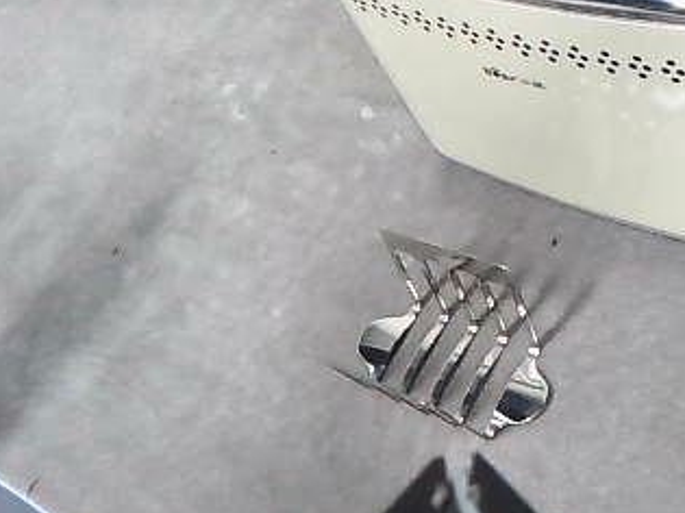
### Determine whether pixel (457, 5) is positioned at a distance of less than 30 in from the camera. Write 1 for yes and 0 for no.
1

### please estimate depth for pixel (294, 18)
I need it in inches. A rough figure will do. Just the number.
28

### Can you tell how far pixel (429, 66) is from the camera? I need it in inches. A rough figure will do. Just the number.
18

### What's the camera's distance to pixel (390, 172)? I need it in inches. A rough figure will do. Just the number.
23

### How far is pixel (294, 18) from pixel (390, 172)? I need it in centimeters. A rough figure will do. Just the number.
18

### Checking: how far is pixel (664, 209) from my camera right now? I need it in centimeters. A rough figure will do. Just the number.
45

